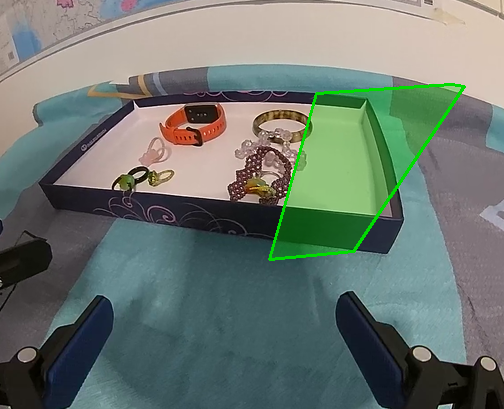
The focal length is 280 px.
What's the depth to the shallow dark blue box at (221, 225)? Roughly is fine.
Approximately 18 cm
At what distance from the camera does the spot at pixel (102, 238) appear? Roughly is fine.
Approximately 19 cm
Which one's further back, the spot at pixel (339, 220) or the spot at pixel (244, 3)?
The spot at pixel (244, 3)
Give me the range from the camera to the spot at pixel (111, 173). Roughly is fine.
Approximately 25 cm
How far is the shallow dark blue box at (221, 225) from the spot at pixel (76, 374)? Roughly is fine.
Approximately 13 cm
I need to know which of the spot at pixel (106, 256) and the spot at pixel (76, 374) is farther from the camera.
The spot at pixel (106, 256)
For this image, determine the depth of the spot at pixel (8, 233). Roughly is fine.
Approximately 20 cm
